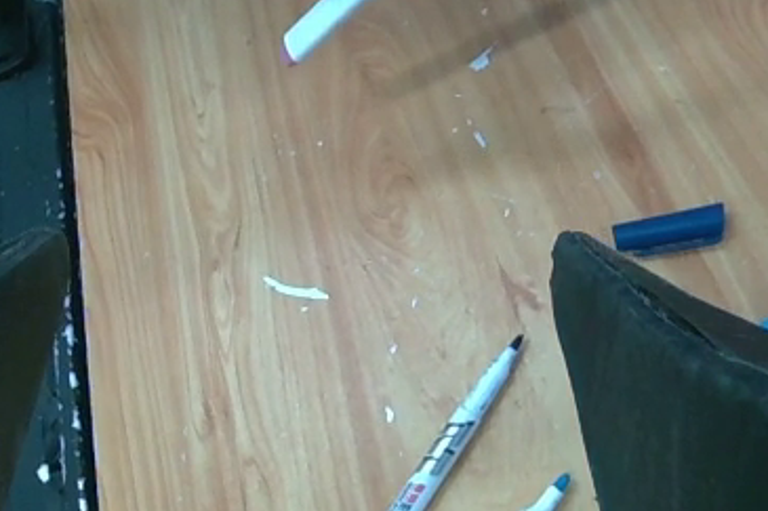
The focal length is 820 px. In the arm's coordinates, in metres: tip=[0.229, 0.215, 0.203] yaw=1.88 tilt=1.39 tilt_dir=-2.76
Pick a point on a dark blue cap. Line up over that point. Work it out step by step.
Dark blue cap: pixel (695, 228)
Where the gripper would land: (494, 432)
Error right in the picture ≈ 0.084 m
Error up in the picture ≈ 0.067 m
Picture right, in the arm's axes = (cos(yaw), sin(yaw)) = (cos(1.88), sin(1.88)) = (-0.304, 0.953)
Picture up, in the arm's axes = (-sin(yaw), cos(yaw)) = (-0.953, -0.304)
Move = error right × picture right + error up × picture up = 0.084 × (-0.304, 0.953) + 0.067 × (-0.953, -0.304) = (-0.089, 0.060) m
New position = tip + move = (0.229, 0.215) + (-0.089, 0.060) = (0.140, 0.275) m
Length of the move = √((-0.089)² + 0.060²) = 0.107 m
Lined up before moving (within 0.02 m)? 0.107 ≥ 0.02, so no
